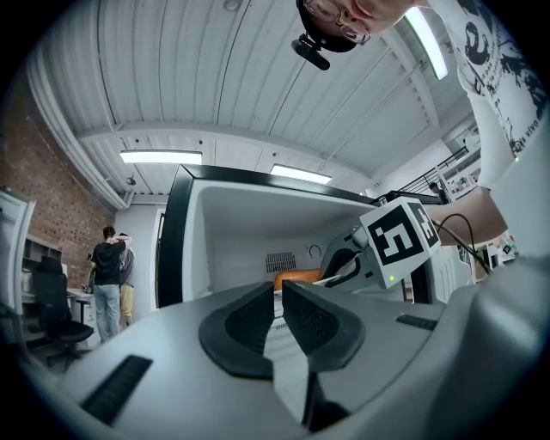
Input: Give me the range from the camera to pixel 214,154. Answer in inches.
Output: 71.7in from the camera.
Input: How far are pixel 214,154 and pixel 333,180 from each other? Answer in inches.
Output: Somewhere around 104.0in.
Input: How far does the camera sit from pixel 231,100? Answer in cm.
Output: That's 114.9cm.
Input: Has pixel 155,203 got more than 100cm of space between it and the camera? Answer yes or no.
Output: yes
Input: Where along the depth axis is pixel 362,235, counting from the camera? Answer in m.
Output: Roughly 0.146m.
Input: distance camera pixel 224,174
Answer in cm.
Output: Somewhere near 13.4cm.
